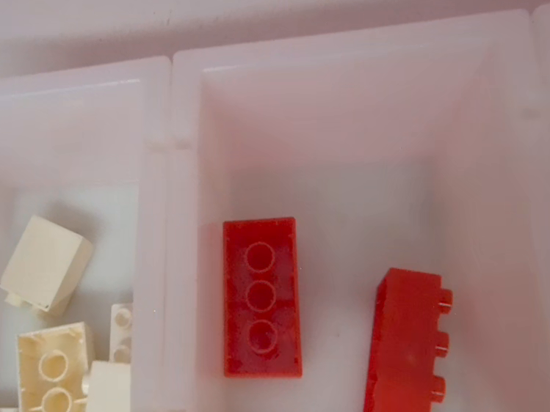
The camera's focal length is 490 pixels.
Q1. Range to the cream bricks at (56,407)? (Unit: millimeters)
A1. 196 mm

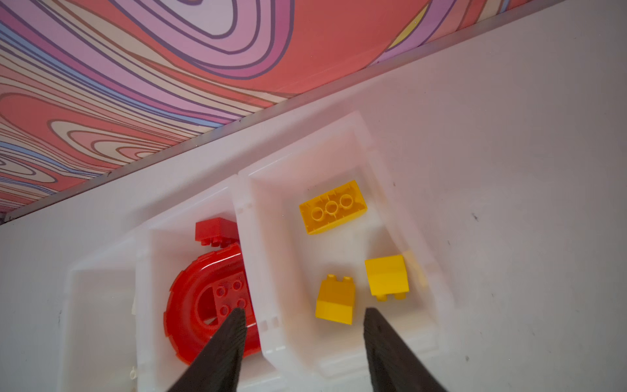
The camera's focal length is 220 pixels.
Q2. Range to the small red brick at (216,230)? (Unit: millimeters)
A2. 235 mm

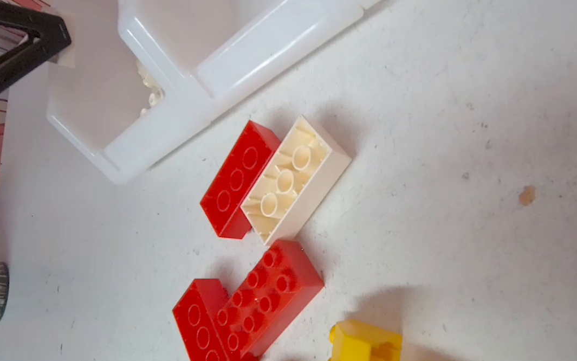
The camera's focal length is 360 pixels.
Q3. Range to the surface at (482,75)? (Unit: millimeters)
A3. 163 mm

